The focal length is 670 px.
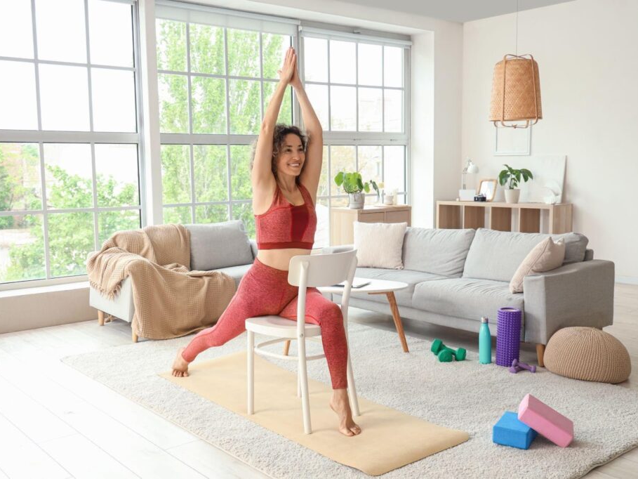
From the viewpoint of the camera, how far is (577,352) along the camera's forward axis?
12.5ft

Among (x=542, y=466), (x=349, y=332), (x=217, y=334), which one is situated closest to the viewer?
(x=542, y=466)

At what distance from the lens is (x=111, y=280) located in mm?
5035

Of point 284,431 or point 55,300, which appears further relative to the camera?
point 55,300

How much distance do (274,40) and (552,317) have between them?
448 cm

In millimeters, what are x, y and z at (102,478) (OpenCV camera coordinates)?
(-873, 965, 2711)

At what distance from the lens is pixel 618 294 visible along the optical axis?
6404 millimetres

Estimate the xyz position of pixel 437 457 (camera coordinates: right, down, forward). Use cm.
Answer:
(50, 93, 285)

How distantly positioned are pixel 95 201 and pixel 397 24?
4.06m

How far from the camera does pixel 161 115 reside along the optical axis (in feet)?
21.1

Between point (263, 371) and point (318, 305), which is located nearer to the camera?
point (318, 305)

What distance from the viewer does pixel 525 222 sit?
7.59 meters

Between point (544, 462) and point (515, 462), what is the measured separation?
0.39ft

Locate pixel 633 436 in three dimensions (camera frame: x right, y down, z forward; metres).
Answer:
(1.42, 0.89, 3.03)

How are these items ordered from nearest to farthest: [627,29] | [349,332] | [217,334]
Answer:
[217,334] < [349,332] < [627,29]

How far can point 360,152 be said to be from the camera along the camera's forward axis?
815 centimetres

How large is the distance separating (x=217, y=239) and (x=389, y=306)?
1714mm

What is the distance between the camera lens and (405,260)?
558 cm

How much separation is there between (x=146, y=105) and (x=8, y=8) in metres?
1.33

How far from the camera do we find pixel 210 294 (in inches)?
205

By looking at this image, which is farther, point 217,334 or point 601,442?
point 217,334

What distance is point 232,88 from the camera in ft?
22.6

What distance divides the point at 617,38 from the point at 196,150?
4488mm
